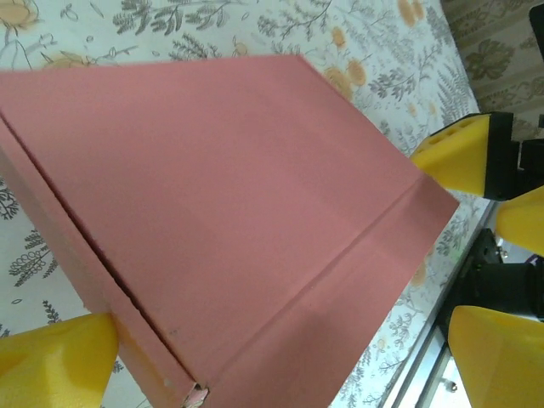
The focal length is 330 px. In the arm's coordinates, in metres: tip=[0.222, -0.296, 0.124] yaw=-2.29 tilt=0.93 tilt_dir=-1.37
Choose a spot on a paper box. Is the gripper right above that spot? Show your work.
Paper box: at (216, 201)
Going straight down, the gripper lands at: (262, 323)
Gap right in the picture ≈ -0.006 m
Gap up in the picture ≈ 0.041 m
Picture right, in the arm's axes = (cos(yaw), sin(yaw)) = (cos(-2.29), sin(-2.29)) = (-0.659, -0.752)
Picture up, in the arm's axes = (-sin(yaw), cos(yaw)) = (0.752, -0.659)
Move = gap right × picture right + gap up × picture up = -0.006 × (-0.659, -0.752) + 0.041 × (0.752, -0.659) = (0.035, -0.023) m
Target = tip + move = (0.222, -0.296) + (0.035, -0.023) = (0.257, -0.319) m
Length of the move = √(0.035² + (-0.023)²) = 0.042 m
Lined up (within 0.02 m)? 0.042 ≥ 0.02, so no
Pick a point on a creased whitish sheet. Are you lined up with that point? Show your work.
Creased whitish sheet: at (388, 54)
Going straight down, the gripper lands at: (262, 323)
Gap right in the picture ≈ 0.245 m
Gap up in the picture ≈ 0.271 m
Picture right, in the arm's axes = (cos(yaw), sin(yaw)) = (cos(-2.29), sin(-2.29)) = (-0.659, -0.752)
Picture up, in the arm's axes = (-sin(yaw), cos(yaw)) = (0.752, -0.659)
Move = gap right × picture right + gap up × picture up = 0.245 × (-0.659, -0.752) + 0.271 × (0.752, -0.659) = (0.042, -0.363) m
Target = tip + move = (0.222, -0.296) + (0.042, -0.363) = (0.264, -0.659) m
Length of the move = √(0.042² + (-0.363)²) = 0.365 m
Lined up (within 0.02 m)? 0.365 ≥ 0.02, so no
